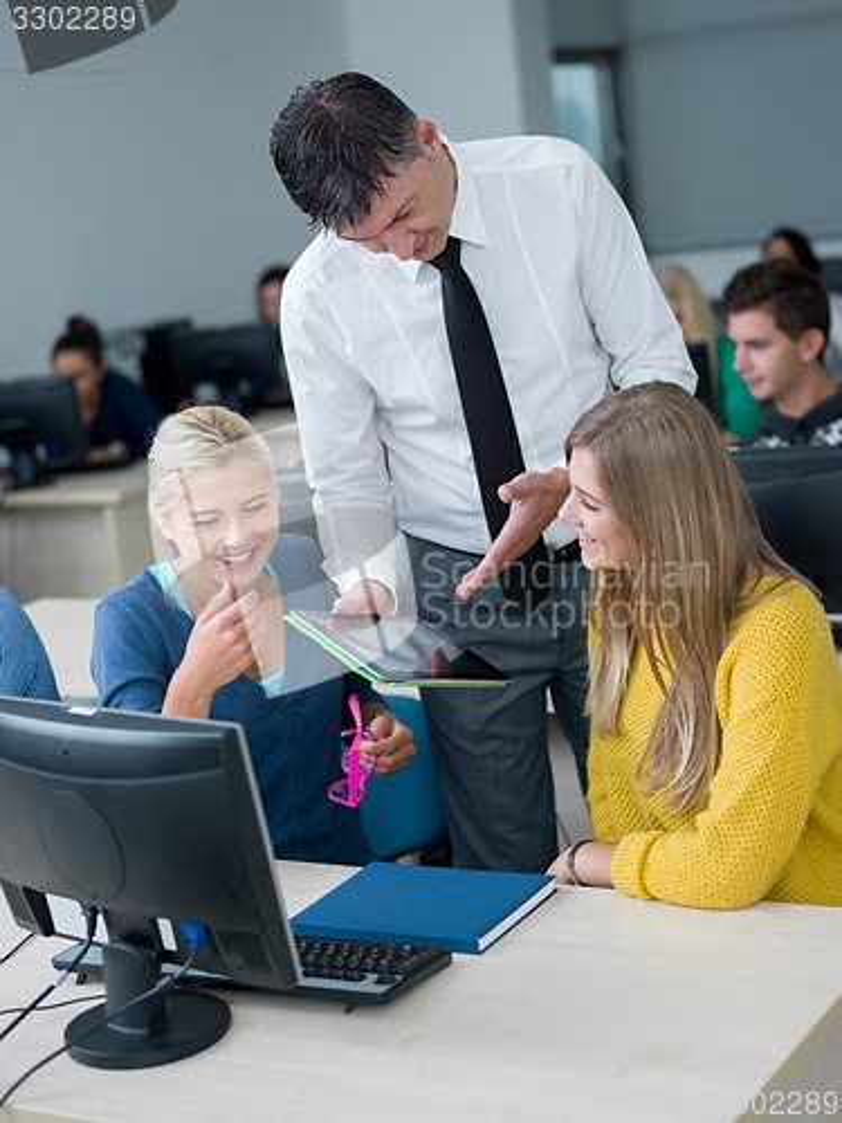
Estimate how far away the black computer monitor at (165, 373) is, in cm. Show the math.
Edge pixels: (165, 321), (166, 414)
True size ≈ 37.4 cm
Size in the image = √((166 - 165)² + (414 - 321)²) = 93 px
Focal length ≈ 1790 px
Depth = focal length × true size / size in the image = 1790 × 37.4 / 93 = 719.8 cm
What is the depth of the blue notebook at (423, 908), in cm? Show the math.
Edge pixels: (292, 925), (555, 887)
True size ≈ 29.4 cm
Size in the image = √((555 - 292)² + (925 - 887)²) = 266 px
Depth = focal length × true size / size in the image = 1790 × 29.4 / 266 = 197.8 cm
